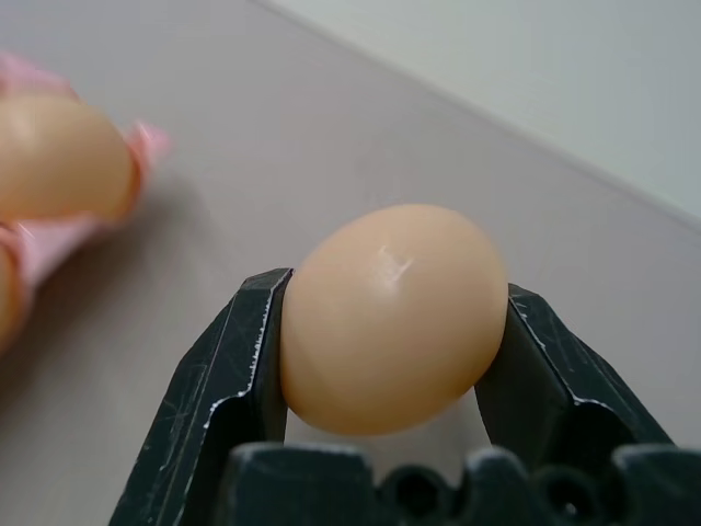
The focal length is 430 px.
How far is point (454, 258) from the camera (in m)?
0.07
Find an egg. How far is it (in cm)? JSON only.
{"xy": [395, 307], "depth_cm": 6.9}
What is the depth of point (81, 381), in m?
0.11
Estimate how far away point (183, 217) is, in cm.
14.7
